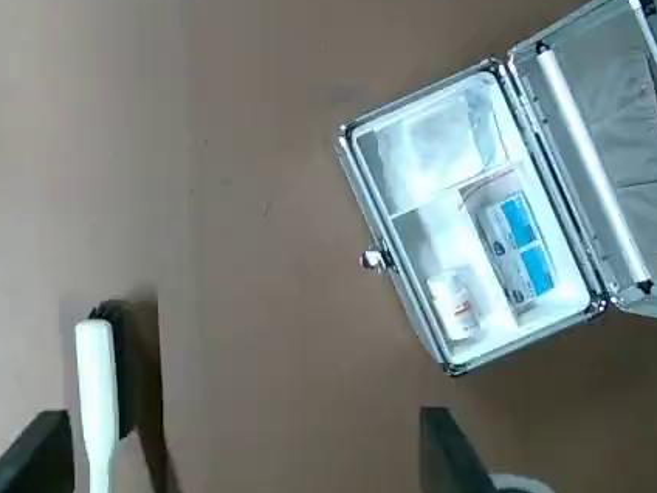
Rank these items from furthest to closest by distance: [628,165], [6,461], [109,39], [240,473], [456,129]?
[240,473] → [109,39] → [456,129] → [628,165] → [6,461]

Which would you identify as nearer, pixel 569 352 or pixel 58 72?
pixel 58 72

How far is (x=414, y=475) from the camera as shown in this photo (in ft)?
2.25

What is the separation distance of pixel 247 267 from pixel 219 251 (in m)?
0.04

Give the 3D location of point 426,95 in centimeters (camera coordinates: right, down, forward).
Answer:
(8.7, -13.5, 53.6)

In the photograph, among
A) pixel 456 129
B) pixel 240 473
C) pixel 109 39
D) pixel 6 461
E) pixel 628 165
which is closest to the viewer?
pixel 6 461

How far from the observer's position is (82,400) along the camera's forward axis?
1.998ft

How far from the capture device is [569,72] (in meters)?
0.51

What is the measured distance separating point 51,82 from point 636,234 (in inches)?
23.53

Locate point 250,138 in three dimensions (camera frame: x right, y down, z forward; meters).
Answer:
(-0.086, -0.117, 0.643)

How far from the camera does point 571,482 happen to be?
695 millimetres

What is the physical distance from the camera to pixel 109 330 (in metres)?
0.61

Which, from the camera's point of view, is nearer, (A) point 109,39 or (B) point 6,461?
(B) point 6,461

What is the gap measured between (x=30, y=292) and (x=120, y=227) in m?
0.13

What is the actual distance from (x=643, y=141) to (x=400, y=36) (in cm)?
28.1

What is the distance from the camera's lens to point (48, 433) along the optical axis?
0.12m

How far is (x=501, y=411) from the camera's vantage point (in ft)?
2.24

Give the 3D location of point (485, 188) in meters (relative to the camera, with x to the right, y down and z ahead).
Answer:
(0.145, -0.055, 0.567)

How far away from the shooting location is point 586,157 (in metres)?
0.53

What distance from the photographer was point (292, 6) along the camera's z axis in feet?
2.07

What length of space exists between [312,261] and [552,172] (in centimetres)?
25.8

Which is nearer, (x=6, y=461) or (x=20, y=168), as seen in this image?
(x=6, y=461)

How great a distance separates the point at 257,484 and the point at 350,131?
1.334ft
